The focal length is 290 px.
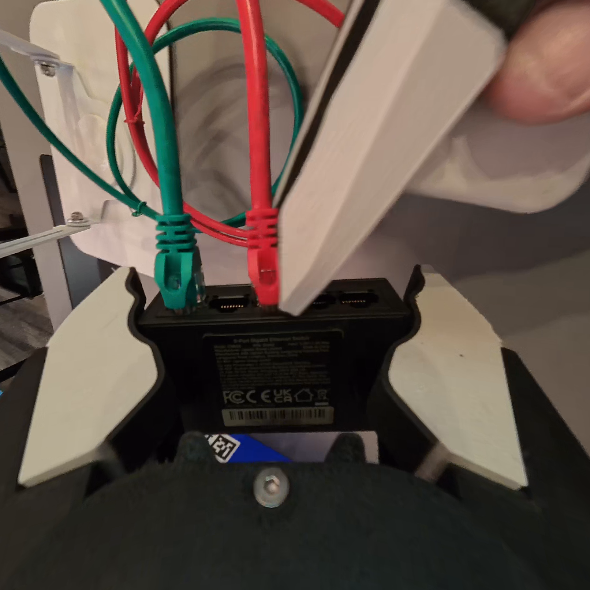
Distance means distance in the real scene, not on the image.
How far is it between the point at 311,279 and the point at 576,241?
0.171m

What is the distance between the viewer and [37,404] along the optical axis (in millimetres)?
63

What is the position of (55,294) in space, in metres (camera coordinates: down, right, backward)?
(-0.001, -0.341, -0.394)

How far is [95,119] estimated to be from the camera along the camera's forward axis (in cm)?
24.0

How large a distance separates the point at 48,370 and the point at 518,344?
0.233 m

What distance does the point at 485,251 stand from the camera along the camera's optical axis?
0.181 metres

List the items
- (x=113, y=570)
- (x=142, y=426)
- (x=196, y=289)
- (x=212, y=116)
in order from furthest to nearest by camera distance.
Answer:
(x=212, y=116), (x=196, y=289), (x=142, y=426), (x=113, y=570)

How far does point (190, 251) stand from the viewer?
8.7 cm

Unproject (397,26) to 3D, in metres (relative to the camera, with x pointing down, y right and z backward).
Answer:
(-0.040, 0.015, -0.044)

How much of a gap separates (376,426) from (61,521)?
0.065 metres

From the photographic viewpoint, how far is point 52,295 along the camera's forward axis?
1.306 feet

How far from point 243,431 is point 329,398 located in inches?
1.38

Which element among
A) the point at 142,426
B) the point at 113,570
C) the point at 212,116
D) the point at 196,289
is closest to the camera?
the point at 113,570

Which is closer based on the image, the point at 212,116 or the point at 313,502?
the point at 313,502

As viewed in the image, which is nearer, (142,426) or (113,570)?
(113,570)

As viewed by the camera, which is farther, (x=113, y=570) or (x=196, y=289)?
(x=196, y=289)

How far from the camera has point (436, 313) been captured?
95mm

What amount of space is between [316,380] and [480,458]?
0.158 feet

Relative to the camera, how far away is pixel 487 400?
0.071 metres

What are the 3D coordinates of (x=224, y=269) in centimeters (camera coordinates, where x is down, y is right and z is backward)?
(-2.3, -6.5, -26.1)

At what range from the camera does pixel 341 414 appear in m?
0.107

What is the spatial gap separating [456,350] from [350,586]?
0.060 m

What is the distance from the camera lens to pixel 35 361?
0.072 m
